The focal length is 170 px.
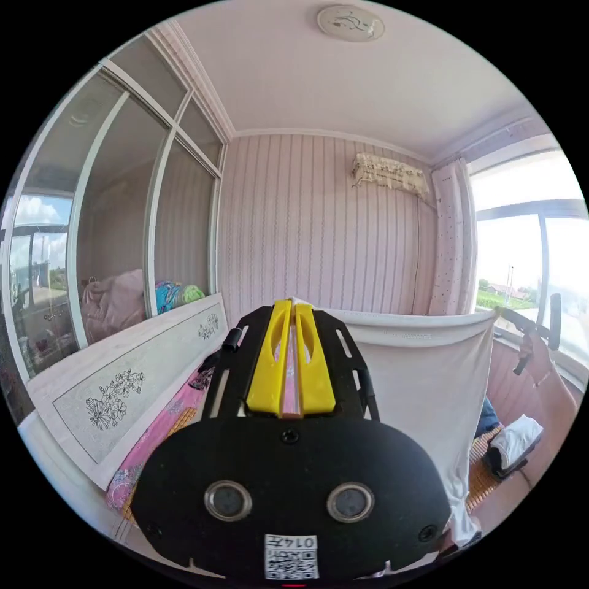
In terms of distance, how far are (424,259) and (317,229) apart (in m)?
1.504

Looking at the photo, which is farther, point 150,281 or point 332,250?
point 332,250

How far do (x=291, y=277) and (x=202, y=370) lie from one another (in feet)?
4.557

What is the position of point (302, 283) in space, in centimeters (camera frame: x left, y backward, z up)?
(-7.5, -200.7, 20.4)

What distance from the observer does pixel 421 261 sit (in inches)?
75.20

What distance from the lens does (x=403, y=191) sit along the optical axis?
170.2 centimetres

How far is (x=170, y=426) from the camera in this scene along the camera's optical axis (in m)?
0.862

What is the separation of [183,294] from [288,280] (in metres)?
1.143

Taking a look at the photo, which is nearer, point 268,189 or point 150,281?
point 150,281

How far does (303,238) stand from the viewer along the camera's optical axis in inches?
74.44

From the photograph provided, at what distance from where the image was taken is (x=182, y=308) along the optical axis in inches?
48.85

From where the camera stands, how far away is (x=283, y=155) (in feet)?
5.467

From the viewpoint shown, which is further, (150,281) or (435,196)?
(435,196)

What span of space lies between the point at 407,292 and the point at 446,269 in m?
0.660

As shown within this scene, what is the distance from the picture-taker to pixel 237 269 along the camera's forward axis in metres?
1.981

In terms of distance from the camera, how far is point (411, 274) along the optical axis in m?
1.951

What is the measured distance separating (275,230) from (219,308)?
1.113m

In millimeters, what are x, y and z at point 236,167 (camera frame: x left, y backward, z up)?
(741, -1696, 1665)

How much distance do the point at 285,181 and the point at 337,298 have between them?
1531mm

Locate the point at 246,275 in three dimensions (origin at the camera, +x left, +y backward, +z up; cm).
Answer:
(59.1, -199.8, 29.6)

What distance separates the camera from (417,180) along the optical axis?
5.056ft
